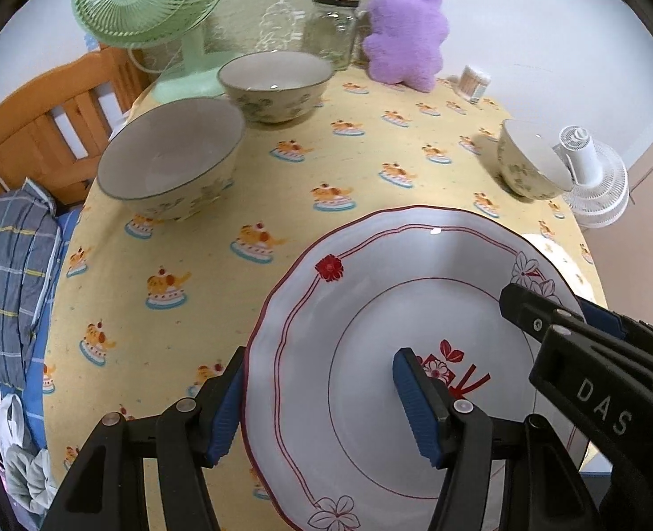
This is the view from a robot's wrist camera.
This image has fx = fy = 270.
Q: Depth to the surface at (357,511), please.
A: Around 80 mm.
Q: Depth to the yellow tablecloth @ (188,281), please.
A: Around 194 mm.
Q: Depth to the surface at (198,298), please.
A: Around 189 mm.
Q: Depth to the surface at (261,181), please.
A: Around 245 mm.
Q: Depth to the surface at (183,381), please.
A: Around 161 mm.
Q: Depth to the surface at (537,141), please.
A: Around 280 mm.
